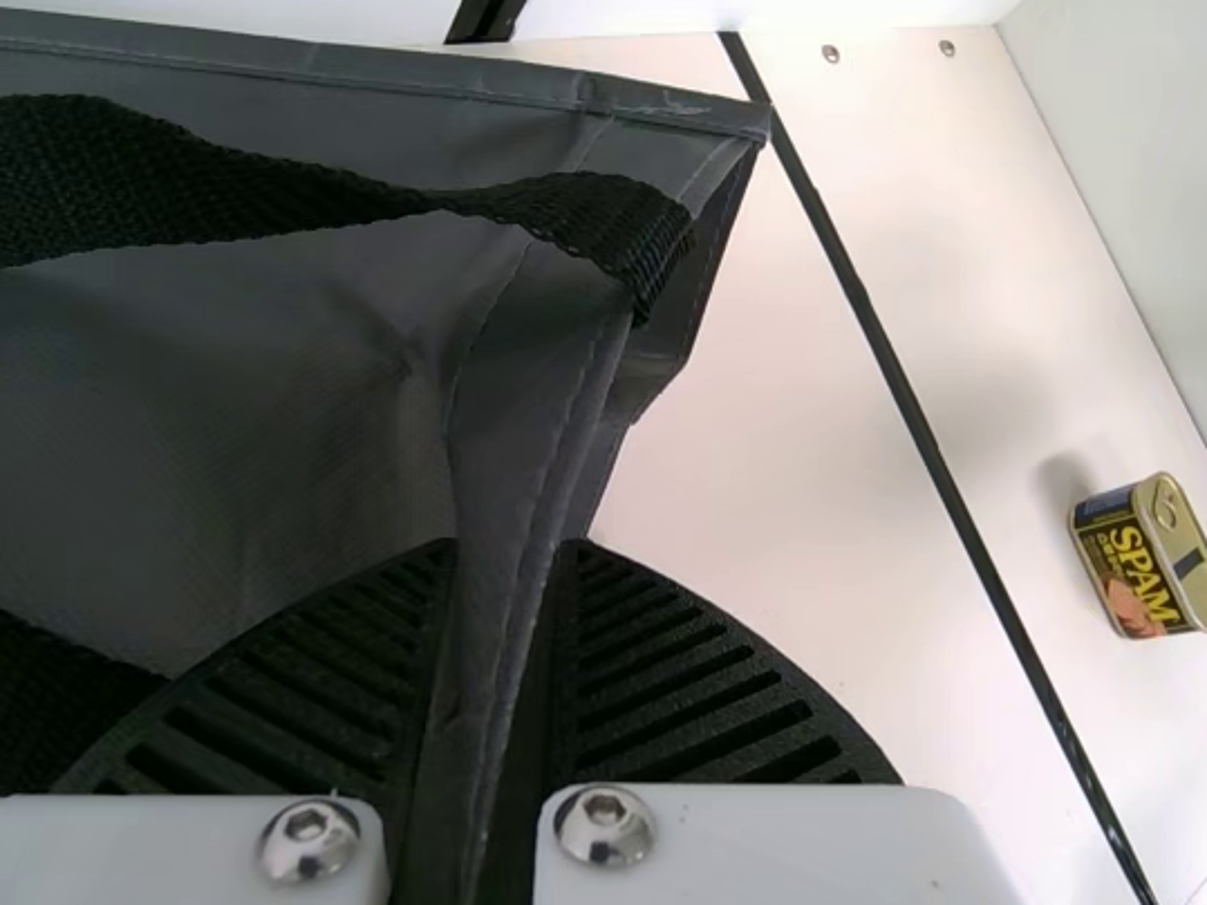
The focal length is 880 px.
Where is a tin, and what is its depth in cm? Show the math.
Location: (1152, 558)
Edge pixels: (1115, 489), (1184, 633)
Span in the image = sqrt((1184 - 1115)^2 + (633 - 489)^2) = 160 px
True span: about 9.5 cm
Distance = focal length * true span / span in the image = 880 * 9.5 / 160 = 52.2 cm
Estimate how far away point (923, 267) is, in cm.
58.1
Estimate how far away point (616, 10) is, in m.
0.490
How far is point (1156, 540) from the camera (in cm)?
53.1
